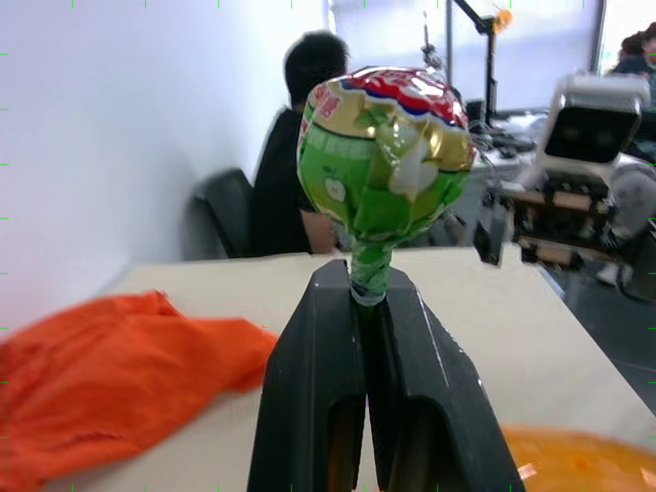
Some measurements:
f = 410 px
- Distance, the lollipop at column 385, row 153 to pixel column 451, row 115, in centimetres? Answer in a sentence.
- My estimate is 1.5 centimetres.
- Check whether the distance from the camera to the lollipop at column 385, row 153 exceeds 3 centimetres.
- yes
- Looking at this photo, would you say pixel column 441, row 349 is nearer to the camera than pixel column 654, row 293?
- yes
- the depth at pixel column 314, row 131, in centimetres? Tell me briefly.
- Close to 7.3 centimetres.
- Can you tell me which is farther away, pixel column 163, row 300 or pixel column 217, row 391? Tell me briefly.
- Farther: pixel column 163, row 300
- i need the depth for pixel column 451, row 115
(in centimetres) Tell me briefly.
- 7.0 centimetres from the camera.
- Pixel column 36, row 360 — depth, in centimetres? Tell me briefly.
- 54.2 centimetres.
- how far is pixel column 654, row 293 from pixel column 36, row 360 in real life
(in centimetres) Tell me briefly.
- Roughly 67.6 centimetres in a straight line.
